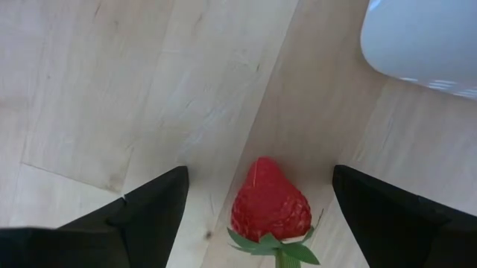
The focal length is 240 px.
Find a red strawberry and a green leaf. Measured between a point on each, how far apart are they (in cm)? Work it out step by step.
Red strawberry: pixel (270, 208), depth ≈ 8.8 cm
Green leaf: pixel (247, 244), depth ≈ 8.7 cm
Gap across the image ≈ 1.5 cm
Depth gap = 8.8 - 8.7 = 0.1 cm
Distance = sqrt(gap across the image^2 + depth gap^2) = sqrt(1.5^2 + 0.1^2) = 1.5 cm
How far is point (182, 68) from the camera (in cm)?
10.3
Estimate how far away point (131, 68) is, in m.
0.103
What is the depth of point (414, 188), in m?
0.112
